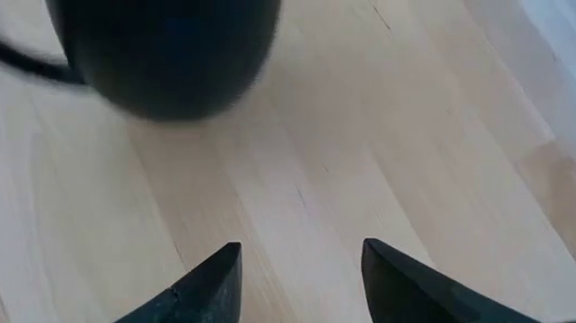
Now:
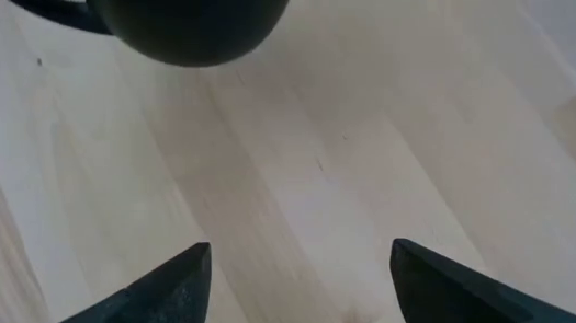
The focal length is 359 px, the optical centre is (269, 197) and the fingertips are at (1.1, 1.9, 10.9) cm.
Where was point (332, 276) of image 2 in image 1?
[306, 305]
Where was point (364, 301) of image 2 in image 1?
out of view
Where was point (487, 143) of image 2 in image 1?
[460, 183]
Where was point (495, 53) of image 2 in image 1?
[472, 97]
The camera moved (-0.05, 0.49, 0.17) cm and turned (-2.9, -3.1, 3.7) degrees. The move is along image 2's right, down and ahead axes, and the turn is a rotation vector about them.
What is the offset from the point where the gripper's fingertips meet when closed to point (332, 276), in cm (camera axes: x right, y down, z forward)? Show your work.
Match in image 1: (306, 305)
Lens distortion: small
Without the rotation = (306, 305) rotated by (2.9, 3.1, -3.7) degrees = (331, 283)
Shift in y = 283 - 276 = 7 px, too small to triangulate
Estimated depth: about 20.7 cm
Right of the camera = (x - centre x) * depth / focal length = (332 - 269) * 20.7 / 359 = 3.6 cm
Down from the camera = (y - centre y) * depth / focal length = (276 - 197) * 20.7 / 359 = 4.6 cm
Offset = (right, down, depth) - fingertips = (3.6, 4.6, 20.7) - (1.1, 1.9, 10.9) = (2.5, 2.7, 9.8) cm
Between the fingers? no
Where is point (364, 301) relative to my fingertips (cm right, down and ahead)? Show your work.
Match in image 1: out of view, so can't triangulate
Estimated depth: about 20.4 cm
Right of the camera = (x - centre x) * depth / focal length = (364 - 269) * 20.4 / 359 = 5.4 cm
Down from the camera = (y - centre y) * depth / focal length = (301 - 197) * 20.4 / 359 = 5.9 cm
Offset = (right, down, depth) - fingertips = (5.4, 5.9, 20.4) - (1.1, 1.9, 10.9) = (4.3, 4.0, 9.5) cm
Between the fingers? no
